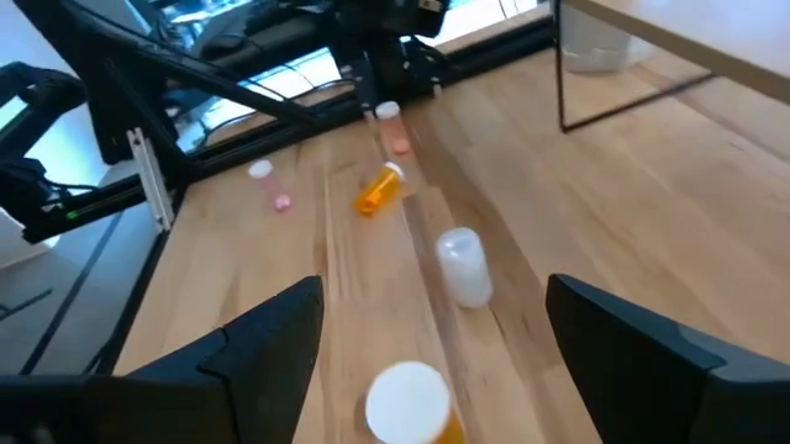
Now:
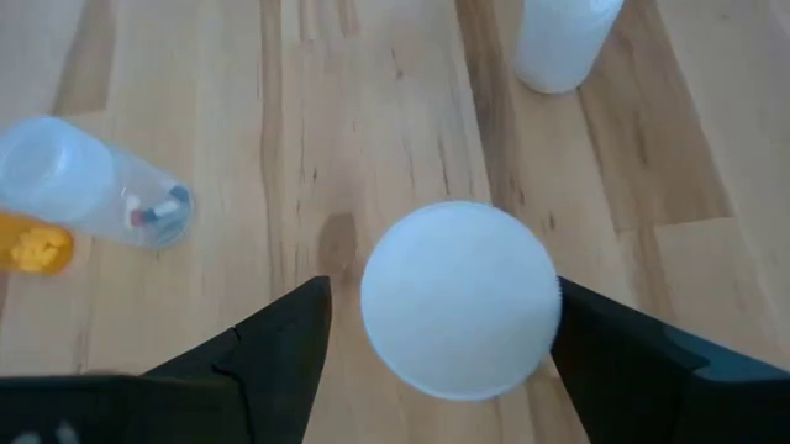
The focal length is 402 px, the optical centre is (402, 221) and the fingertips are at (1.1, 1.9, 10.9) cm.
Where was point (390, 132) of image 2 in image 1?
[390, 343]
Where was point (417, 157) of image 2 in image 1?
[406, 355]
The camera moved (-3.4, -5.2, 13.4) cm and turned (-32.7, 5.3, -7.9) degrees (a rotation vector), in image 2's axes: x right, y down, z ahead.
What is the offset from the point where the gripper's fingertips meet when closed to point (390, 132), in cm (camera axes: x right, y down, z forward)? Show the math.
In image 1: (390, 343)
Lens distortion: small
With the camera's turn undone = (390, 343) rotated by (32.7, -5.3, 7.9) degrees = (351, 102)
Shift in x = 351 - 390 = -39 px
Pixels from centre = 351 - 402 = -51 px
Depth = (focal length * move right - pixels from centre * move ahead) / shift = (402 * (-3.4) - (-51) * 13.4) / (-39) = (-1366.8 - (-683.4)) / (-39) = -683.4 / (-39) = 17.5 cm
Right of the camera = (x - centre x) * depth / focal length = (390 - 402) * 17.5 / 402 = -0.5 cm
Down from the camera = (y - centre y) * depth / focal length = (132 - 221) * 17.5 / 402 = -3.9 cm
From the fingertips = (right, down, depth) - fingertips = (-0.5, -3.9, 17.5) - (1.1, 1.9, 10.9) = (-1.6, -5.8, 6.6) cm
Would the fingertips close on that exact spot? no
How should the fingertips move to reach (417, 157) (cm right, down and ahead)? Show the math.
In image 1: (406, 355)
Lens distortion: small
With the camera's turn undone = (406, 355) rotated by (32.7, -5.3, 7.9) degrees = (366, 116)
Shift in x = 366 - 417 = -51 px
Pixels from centre = 366 - 402 = -36 px
Depth = (focal length * move right - pixels from centre * move ahead) / shift = (402 * (-3.4) - (-36) * 13.4) / (-51) = (-1366.8 - (-482.4)) / (-51) = -884.4 / (-51) = 17.3 cm
Right of the camera = (x - centre x) * depth / focal length = (417 - 402) * 17.3 / 402 = 0.6 cm
Down from the camera = (y - centre y) * depth / focal length = (157 - 221) * 17.3 / 402 = -2.8 cm
From the fingertips = (right, down, depth) - fingertips = (0.6, -2.8, 17.3) - (1.1, 1.9, 10.9) = (-0.5, -4.7, 6.4) cm
Would the fingertips close on that exact spot? no
